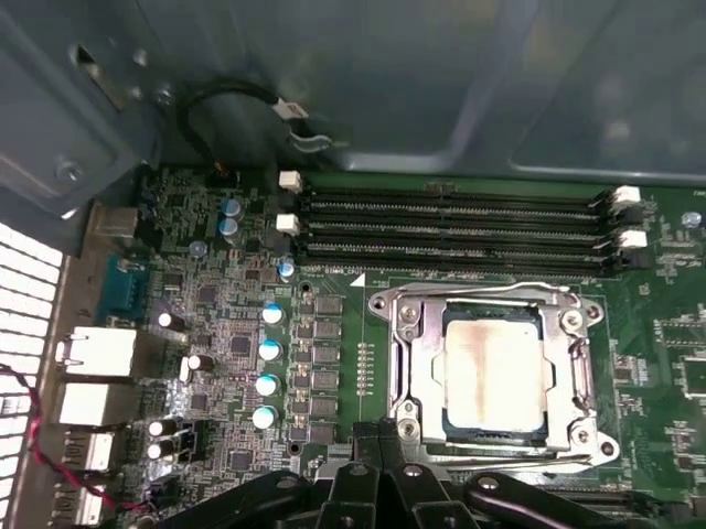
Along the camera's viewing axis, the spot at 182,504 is 16.8 centimeters out.
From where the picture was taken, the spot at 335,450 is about 17.4 centimeters away.
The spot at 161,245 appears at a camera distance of 19.6 centimeters.
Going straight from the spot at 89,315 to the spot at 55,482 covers 6.0 centimeters.
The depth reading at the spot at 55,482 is 15.4 centimeters.
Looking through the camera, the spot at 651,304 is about 19.3 centimeters away.
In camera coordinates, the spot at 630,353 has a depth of 18.7 centimeters.
